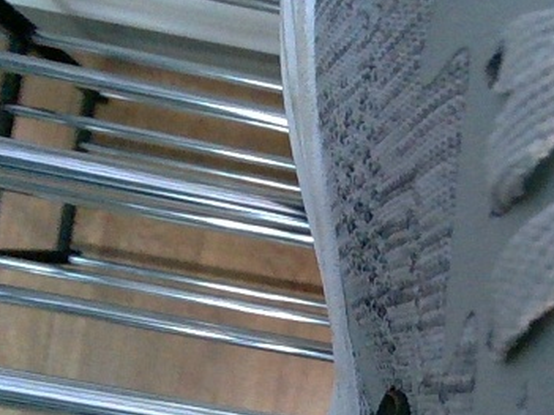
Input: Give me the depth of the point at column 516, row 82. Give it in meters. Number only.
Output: 0.065
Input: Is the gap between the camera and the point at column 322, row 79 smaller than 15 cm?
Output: Yes.
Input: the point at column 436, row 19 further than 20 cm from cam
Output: No.
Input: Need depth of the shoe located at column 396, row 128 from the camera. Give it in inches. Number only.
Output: 3.5
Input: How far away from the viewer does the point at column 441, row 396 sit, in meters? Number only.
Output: 0.074
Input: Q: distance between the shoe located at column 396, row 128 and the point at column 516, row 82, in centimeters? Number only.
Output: 2.6
